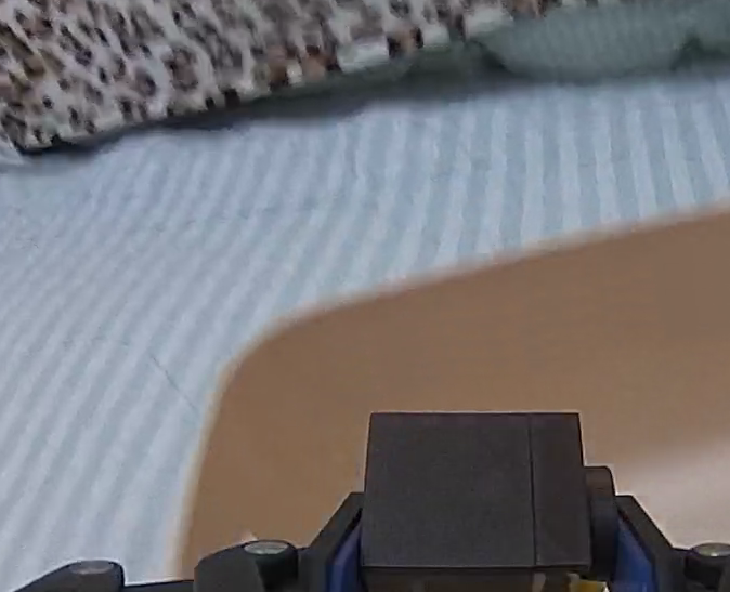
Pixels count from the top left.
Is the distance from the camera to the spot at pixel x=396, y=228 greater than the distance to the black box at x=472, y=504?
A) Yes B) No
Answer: A
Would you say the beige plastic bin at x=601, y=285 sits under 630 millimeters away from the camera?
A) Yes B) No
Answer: A
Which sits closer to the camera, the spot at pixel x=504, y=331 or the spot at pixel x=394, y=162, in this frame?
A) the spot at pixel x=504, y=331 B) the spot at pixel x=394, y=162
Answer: A
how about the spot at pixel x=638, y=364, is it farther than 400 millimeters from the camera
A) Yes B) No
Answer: B
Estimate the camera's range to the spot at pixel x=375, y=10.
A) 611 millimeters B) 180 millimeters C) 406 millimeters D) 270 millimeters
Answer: A
